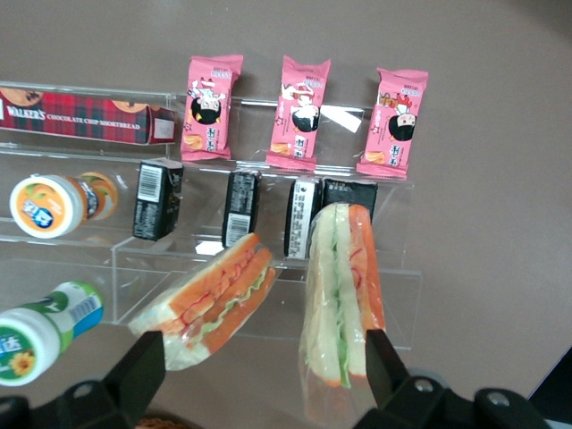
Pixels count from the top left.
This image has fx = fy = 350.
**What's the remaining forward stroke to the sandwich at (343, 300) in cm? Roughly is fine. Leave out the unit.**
9

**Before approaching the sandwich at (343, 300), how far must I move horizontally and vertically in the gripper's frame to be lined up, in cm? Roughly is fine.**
right by 5, then down by 2

